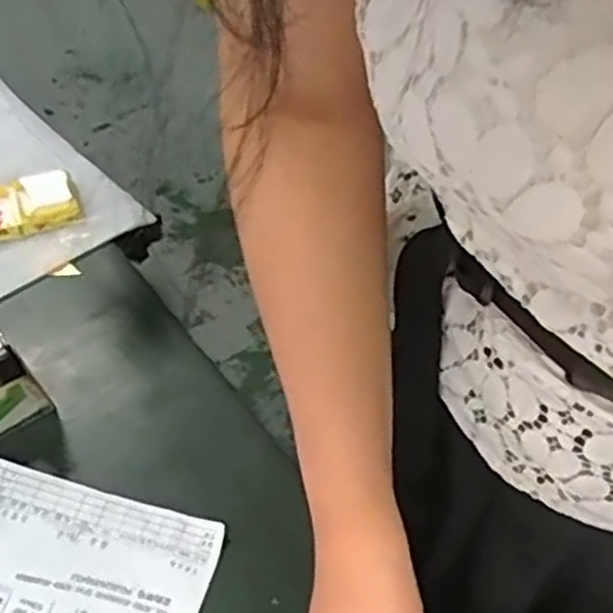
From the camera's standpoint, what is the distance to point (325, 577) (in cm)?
34.6

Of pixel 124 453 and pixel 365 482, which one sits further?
pixel 124 453

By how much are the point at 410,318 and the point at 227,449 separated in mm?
207

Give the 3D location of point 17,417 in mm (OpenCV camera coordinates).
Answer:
(-212, 82, 568)

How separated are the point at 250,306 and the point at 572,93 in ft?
4.37

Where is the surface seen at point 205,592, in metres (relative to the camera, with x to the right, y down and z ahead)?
(-0.067, 0.187, 0.494)

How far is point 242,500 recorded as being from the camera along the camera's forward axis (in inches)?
21.00

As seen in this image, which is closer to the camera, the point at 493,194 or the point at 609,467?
the point at 493,194

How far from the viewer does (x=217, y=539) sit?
51.5cm

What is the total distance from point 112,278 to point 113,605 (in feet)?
0.92

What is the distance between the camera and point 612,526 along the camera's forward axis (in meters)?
0.40

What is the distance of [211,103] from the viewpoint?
1.89 metres

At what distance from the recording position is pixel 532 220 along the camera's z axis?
22.1 centimetres

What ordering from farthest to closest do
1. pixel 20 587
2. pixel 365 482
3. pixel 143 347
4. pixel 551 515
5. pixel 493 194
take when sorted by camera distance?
1. pixel 143 347
2. pixel 20 587
3. pixel 551 515
4. pixel 365 482
5. pixel 493 194

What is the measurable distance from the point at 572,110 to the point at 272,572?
387 mm

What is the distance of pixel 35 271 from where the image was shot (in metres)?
0.66

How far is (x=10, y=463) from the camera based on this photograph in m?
0.55

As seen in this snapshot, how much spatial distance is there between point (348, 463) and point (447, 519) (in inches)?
7.26

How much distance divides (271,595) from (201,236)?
1208mm

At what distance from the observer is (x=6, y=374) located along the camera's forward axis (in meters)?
0.54

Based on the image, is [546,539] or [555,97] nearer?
[555,97]

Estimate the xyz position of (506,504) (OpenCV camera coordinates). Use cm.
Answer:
(11.5, 11.4, 44.0)

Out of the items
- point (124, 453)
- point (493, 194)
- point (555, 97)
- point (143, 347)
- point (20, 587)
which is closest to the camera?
point (555, 97)
